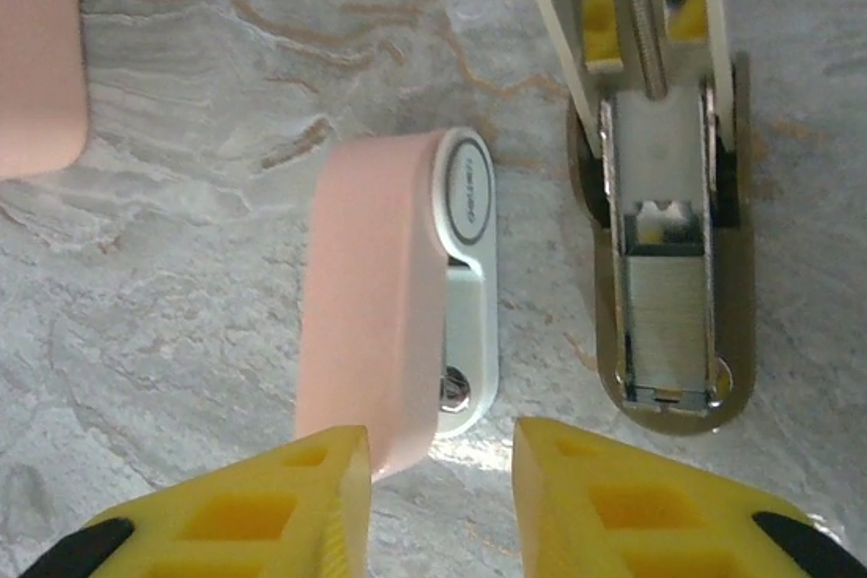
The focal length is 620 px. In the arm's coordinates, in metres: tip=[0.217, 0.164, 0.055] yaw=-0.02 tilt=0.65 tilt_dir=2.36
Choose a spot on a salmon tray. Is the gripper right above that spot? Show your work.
Salmon tray: pixel (0, 13)
Going straight down, the gripper lands at: (537, 381)
Error right in the picture ~ -0.141 m
Error up in the picture ~ 0.093 m
Picture right, in the arm's axes = (cos(yaw), sin(yaw)) = (cos(-0.02), sin(-0.02)) = (1.000, -0.020)
Picture up, in the arm's axes = (-sin(yaw), cos(yaw)) = (0.020, 1.000)
Move = error right * picture right + error up * picture up = -0.141 * (1.000, -0.020) + 0.093 * (0.020, 1.000) = (-0.139, 0.096) m
New position = tip + move = (0.217, 0.164) + (-0.139, 0.096) = (0.078, 0.260) m
Length of the move = sqrt((-0.139)**2 + 0.096**2) = 0.169 m
Lined up (within 0.02 m)? 0.169 >= 0.02, so no
